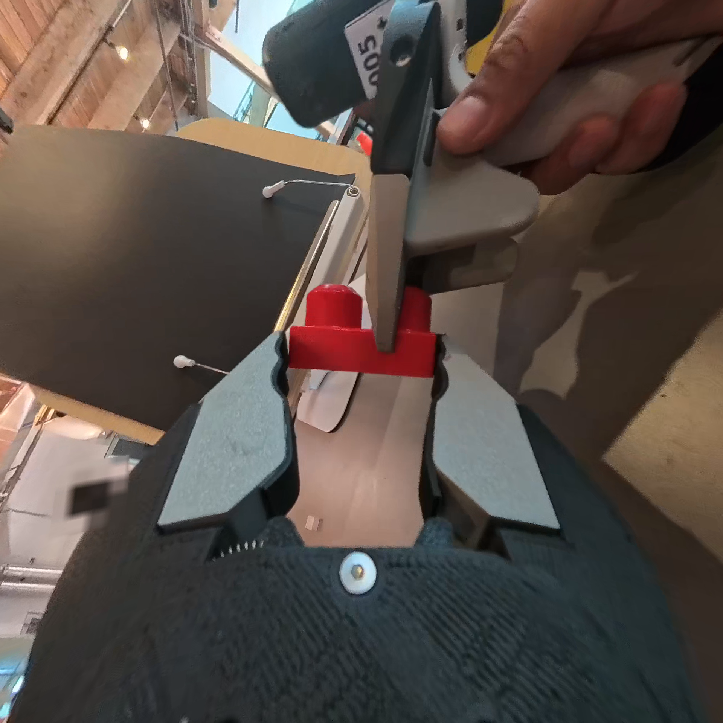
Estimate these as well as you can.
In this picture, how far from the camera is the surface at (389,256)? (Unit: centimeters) Close to 11.3 cm.
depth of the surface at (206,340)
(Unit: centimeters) That's 26.3 cm.
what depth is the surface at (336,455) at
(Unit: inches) Estimated at 12.0 in.
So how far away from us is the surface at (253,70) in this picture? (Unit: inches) 185.8 in or so.
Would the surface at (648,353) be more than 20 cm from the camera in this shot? no
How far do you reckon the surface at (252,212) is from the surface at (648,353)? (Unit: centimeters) 32.2 cm or so.
